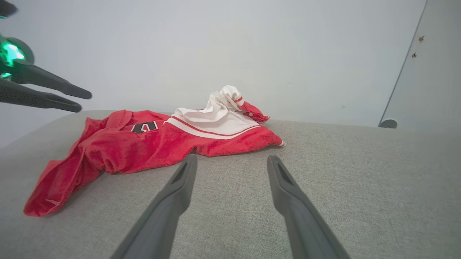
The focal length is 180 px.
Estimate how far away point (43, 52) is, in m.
0.662
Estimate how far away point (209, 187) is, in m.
0.222
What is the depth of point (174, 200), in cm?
7.7
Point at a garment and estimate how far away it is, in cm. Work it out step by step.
Location: (144, 148)
Edge pixels: (41, 174), (259, 110)
Size in pixels = √((259 - 41)² + (174 - 110)²) = 227 px
Real size ≈ 32.3 cm
Depth = focal length × real size / size in pixels = 180 × 32.3 / 227 = 25.6 cm
